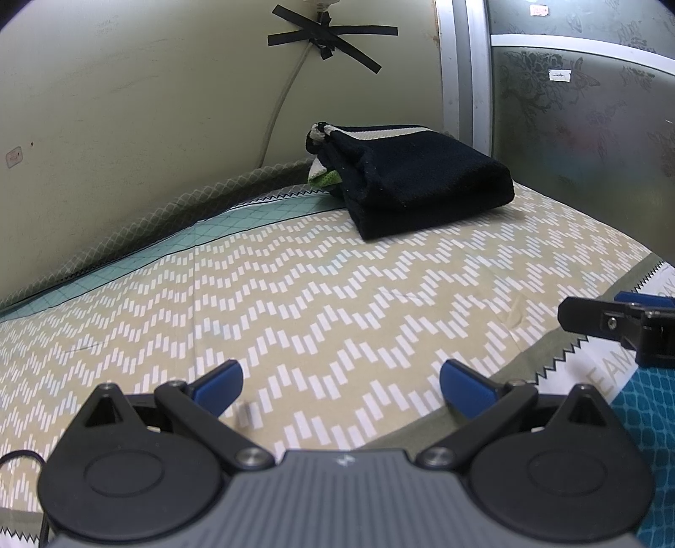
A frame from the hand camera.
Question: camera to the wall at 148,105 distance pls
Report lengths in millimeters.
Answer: ~313 mm.

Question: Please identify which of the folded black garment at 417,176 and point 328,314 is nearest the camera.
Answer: Point 328,314.

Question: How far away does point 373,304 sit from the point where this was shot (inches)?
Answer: ~8.2 in.

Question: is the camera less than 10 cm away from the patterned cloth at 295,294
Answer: No.

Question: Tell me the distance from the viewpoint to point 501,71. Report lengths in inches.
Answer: ~15.3 in.

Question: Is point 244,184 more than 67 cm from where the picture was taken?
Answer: No.

